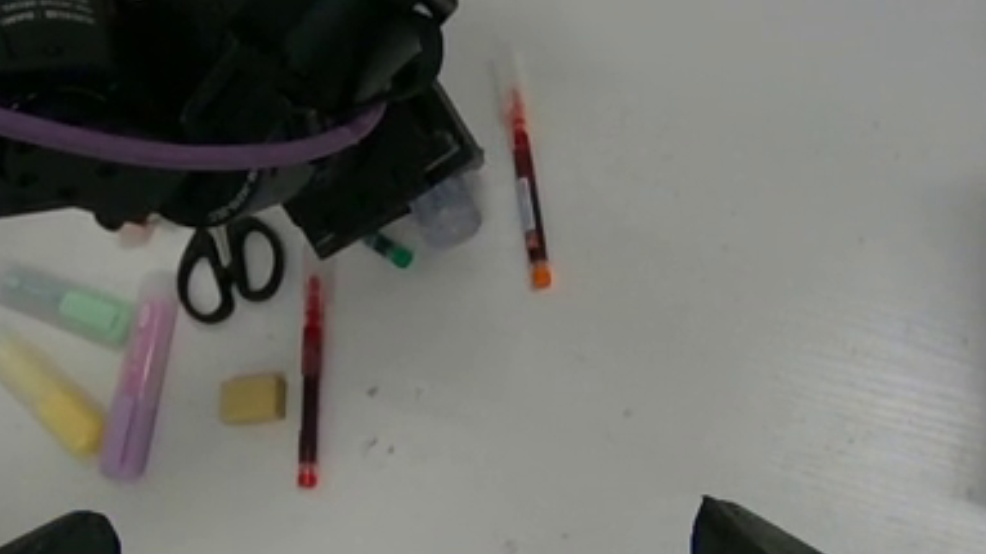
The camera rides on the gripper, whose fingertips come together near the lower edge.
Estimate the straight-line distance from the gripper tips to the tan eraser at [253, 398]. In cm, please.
Roughly 38.8 centimetres.
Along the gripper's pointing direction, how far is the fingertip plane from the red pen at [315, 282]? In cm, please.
Around 31.4 centimetres forward.
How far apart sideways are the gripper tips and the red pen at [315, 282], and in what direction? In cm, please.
Something like 5.8 centimetres left.
